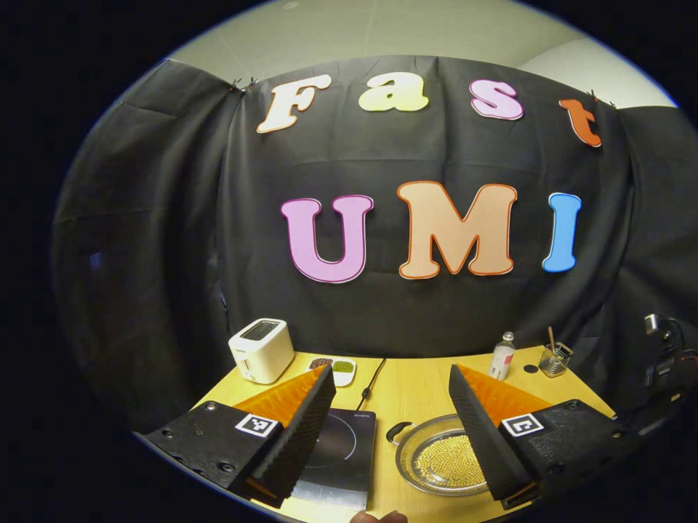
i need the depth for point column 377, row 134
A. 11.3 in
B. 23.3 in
B.
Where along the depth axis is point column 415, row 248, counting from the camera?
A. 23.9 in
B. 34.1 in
A.
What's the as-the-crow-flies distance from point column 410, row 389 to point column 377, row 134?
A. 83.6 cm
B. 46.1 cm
A.
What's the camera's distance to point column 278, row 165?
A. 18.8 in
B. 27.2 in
B.
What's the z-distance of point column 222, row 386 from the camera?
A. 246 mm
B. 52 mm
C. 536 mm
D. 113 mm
C.
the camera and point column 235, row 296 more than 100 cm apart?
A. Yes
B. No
B.
